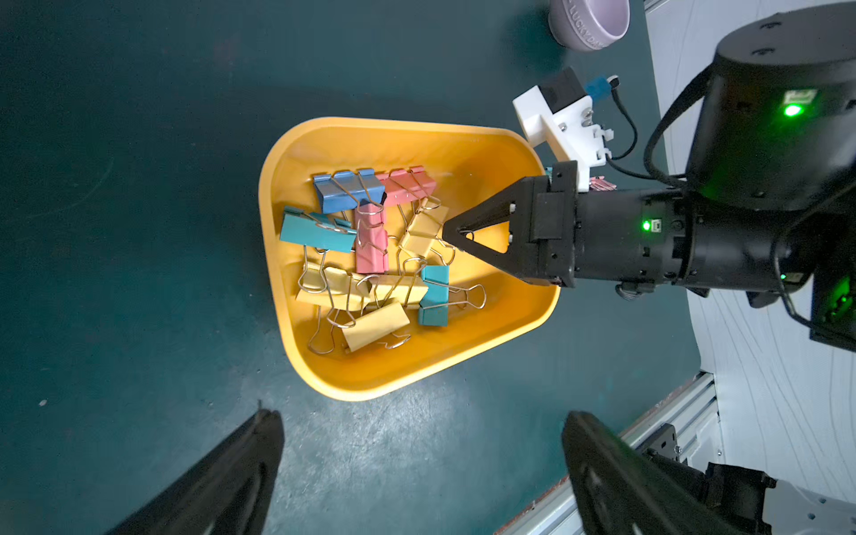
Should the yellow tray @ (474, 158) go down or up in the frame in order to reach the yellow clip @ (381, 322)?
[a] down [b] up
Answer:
a
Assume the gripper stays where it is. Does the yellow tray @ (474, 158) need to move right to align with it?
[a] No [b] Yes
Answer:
a
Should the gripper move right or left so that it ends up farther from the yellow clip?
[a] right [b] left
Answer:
a
